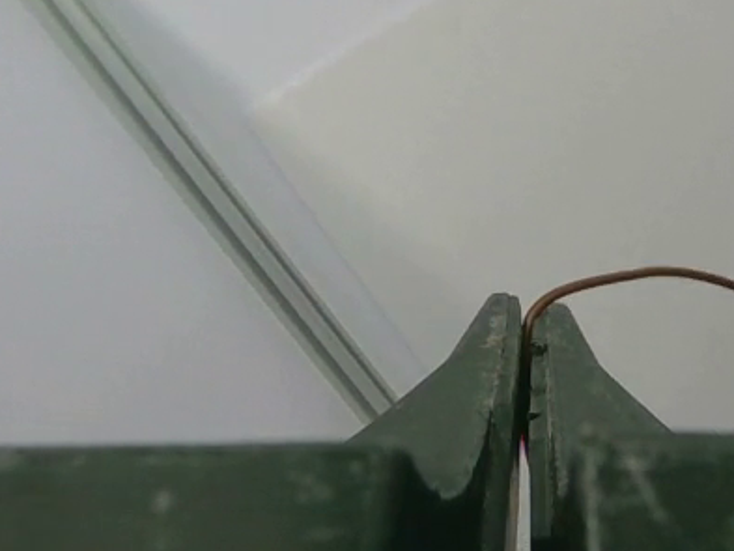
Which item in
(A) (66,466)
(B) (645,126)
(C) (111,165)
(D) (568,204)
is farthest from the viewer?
(C) (111,165)

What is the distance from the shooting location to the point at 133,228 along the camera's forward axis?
29.12 inches

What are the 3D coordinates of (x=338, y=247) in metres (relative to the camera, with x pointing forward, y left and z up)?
(0.743, 0.022, 0.026)

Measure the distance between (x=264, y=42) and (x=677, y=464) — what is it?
0.68 metres

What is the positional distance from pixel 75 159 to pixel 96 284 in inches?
4.34

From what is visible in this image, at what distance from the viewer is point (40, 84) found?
0.70m

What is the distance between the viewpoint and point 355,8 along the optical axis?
64.6 cm

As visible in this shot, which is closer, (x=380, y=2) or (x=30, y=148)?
(x=380, y=2)

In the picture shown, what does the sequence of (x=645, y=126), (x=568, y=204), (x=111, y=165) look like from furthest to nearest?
(x=111, y=165) → (x=568, y=204) → (x=645, y=126)

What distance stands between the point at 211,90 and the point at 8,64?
6.09 inches

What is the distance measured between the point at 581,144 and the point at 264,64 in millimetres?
271

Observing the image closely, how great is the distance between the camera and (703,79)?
58.7cm

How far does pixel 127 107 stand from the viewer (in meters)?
0.70

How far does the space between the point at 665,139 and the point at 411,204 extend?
22.3 cm

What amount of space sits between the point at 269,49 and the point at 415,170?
15.4cm

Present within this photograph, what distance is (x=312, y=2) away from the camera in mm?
654

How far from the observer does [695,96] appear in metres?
0.59

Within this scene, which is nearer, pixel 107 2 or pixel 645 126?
pixel 645 126

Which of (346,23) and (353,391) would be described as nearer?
(346,23)

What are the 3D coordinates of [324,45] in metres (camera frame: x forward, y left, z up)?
(0.667, 0.033, 0.187)

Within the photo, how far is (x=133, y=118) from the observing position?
70.3 centimetres

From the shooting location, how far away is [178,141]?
711mm

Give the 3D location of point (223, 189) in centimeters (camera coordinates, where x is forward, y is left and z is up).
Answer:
(72.5, 11.8, 7.5)
